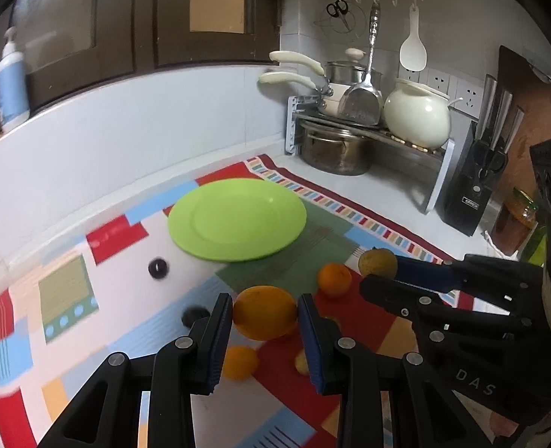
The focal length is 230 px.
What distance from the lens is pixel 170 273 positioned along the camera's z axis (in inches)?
10.89

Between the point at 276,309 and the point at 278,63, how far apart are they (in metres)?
0.668

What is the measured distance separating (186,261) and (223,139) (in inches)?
11.76

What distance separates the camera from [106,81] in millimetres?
276

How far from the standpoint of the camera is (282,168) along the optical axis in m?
0.531

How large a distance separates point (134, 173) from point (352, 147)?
1.499ft

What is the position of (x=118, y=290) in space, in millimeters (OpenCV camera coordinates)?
(-208, 85, 246)

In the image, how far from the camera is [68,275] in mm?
249

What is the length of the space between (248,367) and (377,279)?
0.131 meters

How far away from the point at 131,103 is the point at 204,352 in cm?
39.6

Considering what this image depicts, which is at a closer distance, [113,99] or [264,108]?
[113,99]

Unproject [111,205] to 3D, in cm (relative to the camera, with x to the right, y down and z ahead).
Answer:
(-28.7, -3.8, 33.3)

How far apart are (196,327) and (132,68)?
468mm

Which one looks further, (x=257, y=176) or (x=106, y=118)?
(x=257, y=176)

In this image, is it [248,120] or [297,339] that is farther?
[248,120]

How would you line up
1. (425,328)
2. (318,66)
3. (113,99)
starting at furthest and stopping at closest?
(318,66), (113,99), (425,328)

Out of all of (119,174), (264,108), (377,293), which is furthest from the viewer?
(264,108)

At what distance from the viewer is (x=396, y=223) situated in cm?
39.5

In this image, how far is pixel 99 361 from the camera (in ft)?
0.537

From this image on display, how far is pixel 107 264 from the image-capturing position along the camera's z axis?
279 millimetres

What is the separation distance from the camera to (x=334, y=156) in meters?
0.511

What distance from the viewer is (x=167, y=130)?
1.221 ft

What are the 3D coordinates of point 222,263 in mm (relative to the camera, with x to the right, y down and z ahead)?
(-70, 52, 297)
